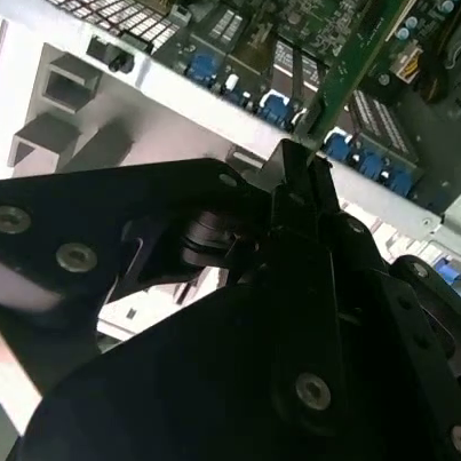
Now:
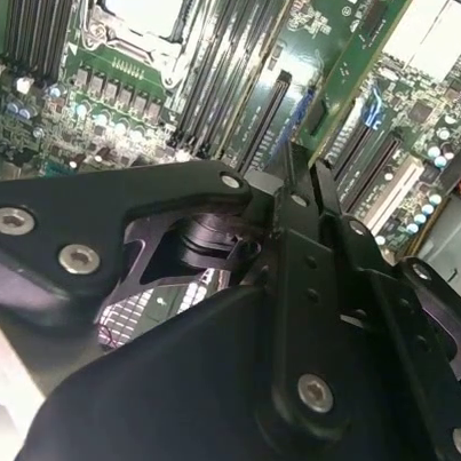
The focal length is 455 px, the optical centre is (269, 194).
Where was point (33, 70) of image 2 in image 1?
out of view
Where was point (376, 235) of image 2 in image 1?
[409, 15]
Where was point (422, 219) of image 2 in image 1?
out of view
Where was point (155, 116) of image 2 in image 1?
out of view
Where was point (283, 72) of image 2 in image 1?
out of view
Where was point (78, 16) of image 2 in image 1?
out of view
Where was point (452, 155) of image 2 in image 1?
out of view
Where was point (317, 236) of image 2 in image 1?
on the gripper
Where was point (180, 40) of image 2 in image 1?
out of view
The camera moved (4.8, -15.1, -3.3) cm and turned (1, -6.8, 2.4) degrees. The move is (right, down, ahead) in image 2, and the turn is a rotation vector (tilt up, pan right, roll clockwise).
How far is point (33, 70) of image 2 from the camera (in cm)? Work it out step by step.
Match in image 1: out of view, so can't triangulate
Depth by eye ≈ 30.1 cm
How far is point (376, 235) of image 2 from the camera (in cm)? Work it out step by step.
Match in image 1: (409, 15)
Lens distortion: small
With the camera's turn undone = (409, 15) rotated by (-1, 6.8, -2.4) degrees = (461, 9)
Parallax in y = 9 - 235 = -226 px
Pixels from centre = 9 - 194 = -185 px
Depth = (focal length * move down - pixels from centre * move ahead) / parallax = (455 * (-15.1) - (-185) * (-3.3)) / (-226) = (-6870.5 - 610.5) / (-226) = -7481 / (-226) = 33.1 cm
